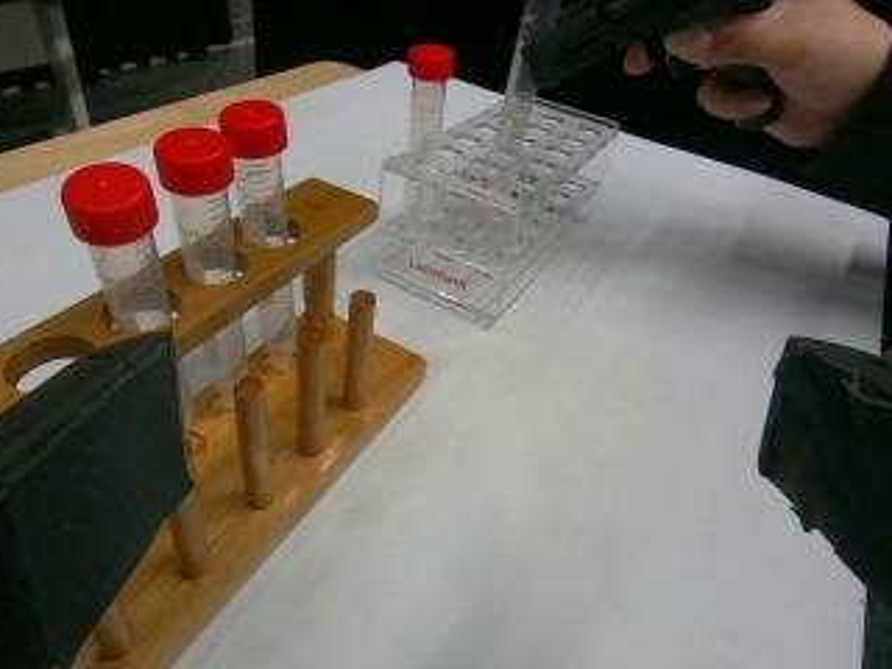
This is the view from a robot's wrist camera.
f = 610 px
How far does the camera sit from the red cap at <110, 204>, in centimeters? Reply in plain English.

The estimated depth of the red cap at <110, 204> from the camera is 14.2 cm.

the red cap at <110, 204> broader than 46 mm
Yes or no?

No

